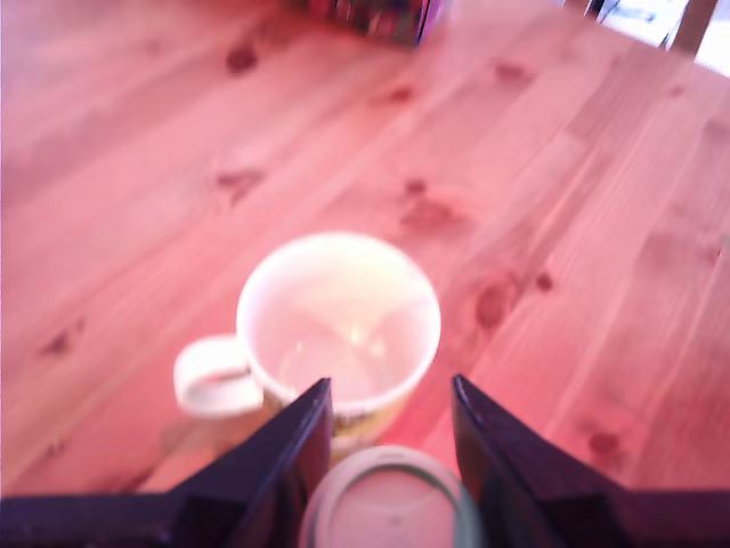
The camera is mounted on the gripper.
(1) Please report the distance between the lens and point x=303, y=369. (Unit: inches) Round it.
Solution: Around 11 in
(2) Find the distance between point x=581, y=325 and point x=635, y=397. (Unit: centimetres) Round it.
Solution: Around 5 cm
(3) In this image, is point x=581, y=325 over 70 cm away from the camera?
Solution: No
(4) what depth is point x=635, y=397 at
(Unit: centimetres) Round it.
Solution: Around 28 cm
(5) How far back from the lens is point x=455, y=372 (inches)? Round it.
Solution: Around 11 in
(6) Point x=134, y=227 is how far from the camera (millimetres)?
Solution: Around 317 mm
